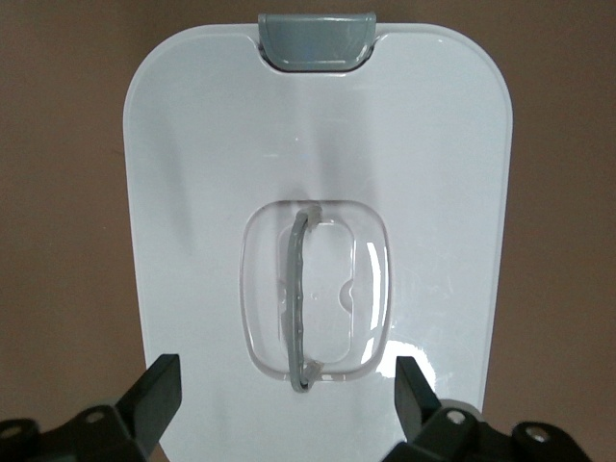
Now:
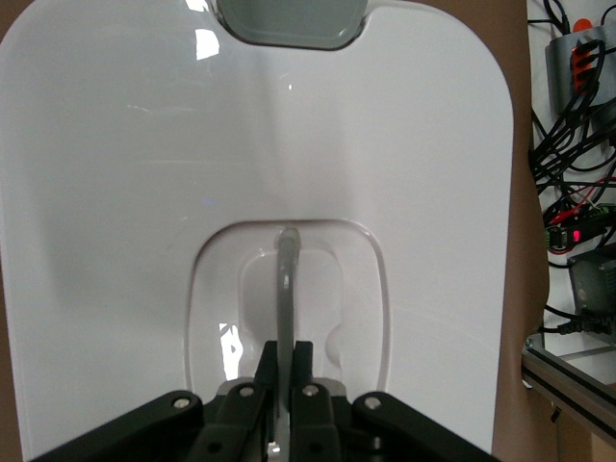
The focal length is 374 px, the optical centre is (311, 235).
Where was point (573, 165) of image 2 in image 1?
out of view
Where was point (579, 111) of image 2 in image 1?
out of view
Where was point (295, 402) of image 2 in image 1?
on the gripper
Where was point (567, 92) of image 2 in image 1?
out of view
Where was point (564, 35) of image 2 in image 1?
out of view
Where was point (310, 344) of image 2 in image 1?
moved
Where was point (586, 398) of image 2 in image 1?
out of view
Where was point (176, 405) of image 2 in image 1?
on the gripper
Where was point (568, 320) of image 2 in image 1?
out of view
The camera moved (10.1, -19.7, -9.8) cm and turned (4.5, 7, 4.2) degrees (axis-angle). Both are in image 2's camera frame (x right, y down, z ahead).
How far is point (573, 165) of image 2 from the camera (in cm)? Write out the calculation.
Match in image 1: out of view, so can't triangulate
Depth by eye ≈ 50.8 cm
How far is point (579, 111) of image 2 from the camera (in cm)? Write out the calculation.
Match in image 1: out of view, so can't triangulate
Depth by eye ≈ 46.4 cm
